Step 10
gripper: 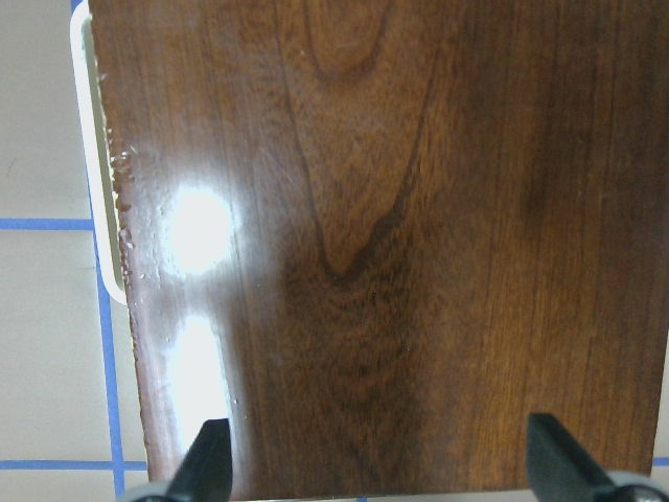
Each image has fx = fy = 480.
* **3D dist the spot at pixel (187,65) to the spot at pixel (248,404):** 0.115 m
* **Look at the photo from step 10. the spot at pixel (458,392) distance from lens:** 0.171 m
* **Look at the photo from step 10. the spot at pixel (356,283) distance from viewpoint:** 0.164 m
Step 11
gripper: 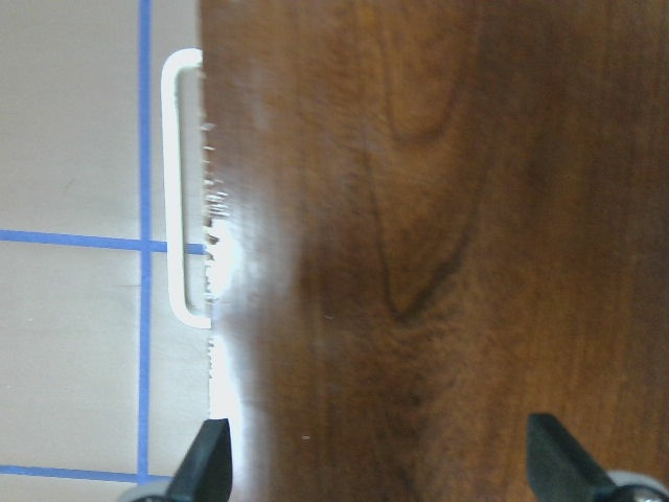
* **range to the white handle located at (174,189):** 0.453 m
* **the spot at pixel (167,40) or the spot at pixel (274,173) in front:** the spot at pixel (274,173)
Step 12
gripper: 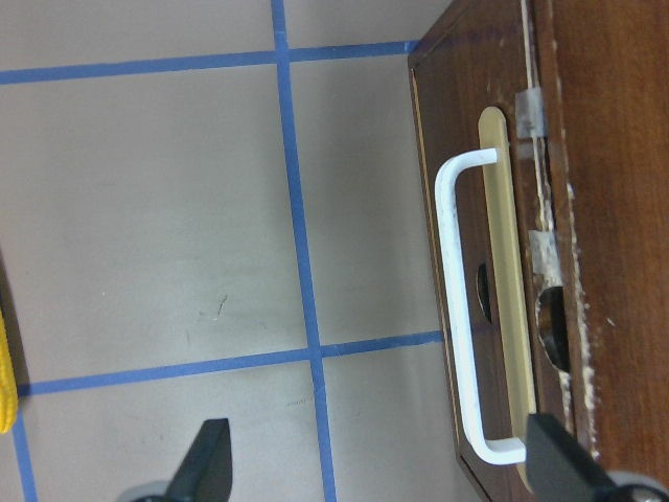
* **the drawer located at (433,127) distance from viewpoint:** 0.354 m
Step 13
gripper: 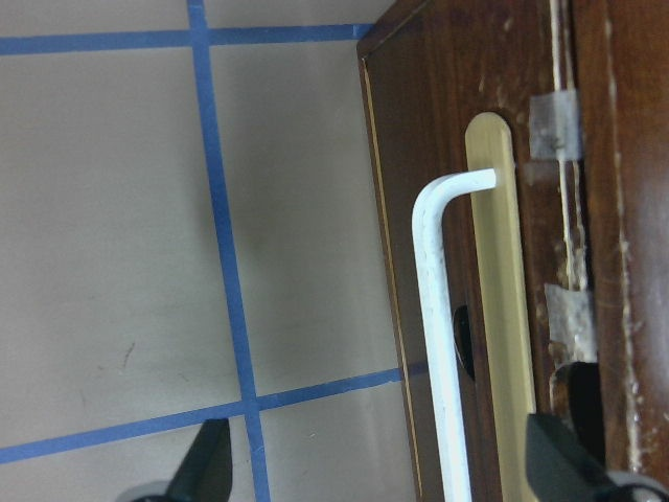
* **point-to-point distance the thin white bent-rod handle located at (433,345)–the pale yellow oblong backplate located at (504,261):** 0.043 m
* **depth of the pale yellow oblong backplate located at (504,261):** 0.188 m
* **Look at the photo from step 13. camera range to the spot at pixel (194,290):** 0.312 m
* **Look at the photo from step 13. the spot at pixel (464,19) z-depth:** 0.194 m
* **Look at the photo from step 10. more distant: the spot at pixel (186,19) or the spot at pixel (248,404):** the spot at pixel (248,404)
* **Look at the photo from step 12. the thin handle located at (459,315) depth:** 0.260 m
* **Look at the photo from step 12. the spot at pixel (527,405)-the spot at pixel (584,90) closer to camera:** the spot at pixel (584,90)
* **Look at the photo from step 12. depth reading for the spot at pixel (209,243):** 0.388 m
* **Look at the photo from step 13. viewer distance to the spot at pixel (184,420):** 0.320 m
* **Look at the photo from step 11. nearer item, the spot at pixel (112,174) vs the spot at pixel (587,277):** the spot at pixel (587,277)
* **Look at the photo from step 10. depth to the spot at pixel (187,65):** 0.150 m
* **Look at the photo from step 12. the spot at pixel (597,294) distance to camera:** 0.204 m
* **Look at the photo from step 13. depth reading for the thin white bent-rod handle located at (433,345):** 0.189 m
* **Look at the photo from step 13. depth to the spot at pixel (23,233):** 0.284 m
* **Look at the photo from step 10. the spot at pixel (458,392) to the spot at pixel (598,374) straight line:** 0.049 m
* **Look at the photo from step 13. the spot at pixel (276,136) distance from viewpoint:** 0.314 m
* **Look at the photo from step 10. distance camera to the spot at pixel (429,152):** 0.155 m
